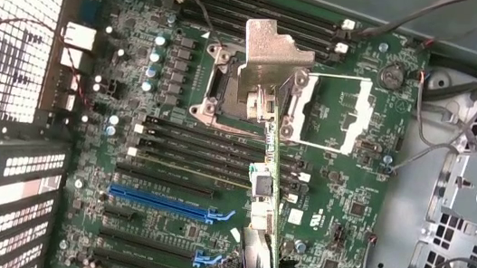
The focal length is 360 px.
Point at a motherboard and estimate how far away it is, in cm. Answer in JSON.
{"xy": [166, 179], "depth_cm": 32.0}
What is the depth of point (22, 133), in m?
0.27
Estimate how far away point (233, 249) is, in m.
0.33
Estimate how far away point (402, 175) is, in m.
0.34
